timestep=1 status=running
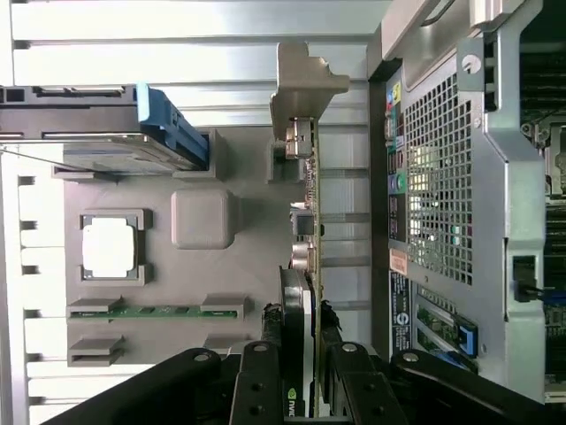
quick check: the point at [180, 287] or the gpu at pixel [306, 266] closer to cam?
the gpu at pixel [306, 266]
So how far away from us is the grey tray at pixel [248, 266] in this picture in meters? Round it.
about 0.31 m
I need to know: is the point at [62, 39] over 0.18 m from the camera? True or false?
true
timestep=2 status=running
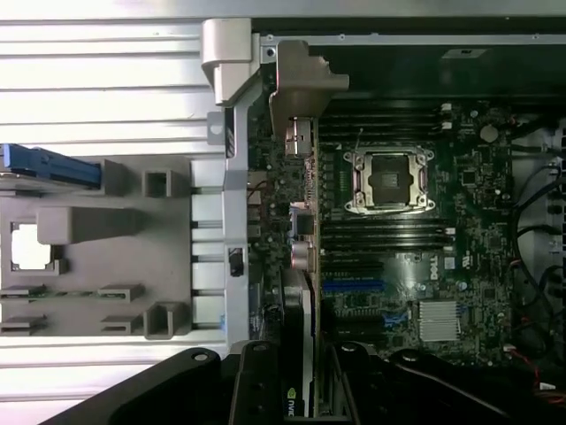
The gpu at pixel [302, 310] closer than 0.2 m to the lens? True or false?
true
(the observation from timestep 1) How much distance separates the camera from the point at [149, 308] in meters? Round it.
about 0.30 m
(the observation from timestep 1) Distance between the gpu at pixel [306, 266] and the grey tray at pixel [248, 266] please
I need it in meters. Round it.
about 0.16 m
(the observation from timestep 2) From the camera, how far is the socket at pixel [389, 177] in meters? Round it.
about 0.39 m
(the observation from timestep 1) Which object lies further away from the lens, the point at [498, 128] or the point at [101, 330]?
the point at [101, 330]
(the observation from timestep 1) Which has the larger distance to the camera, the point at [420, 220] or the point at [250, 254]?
the point at [250, 254]
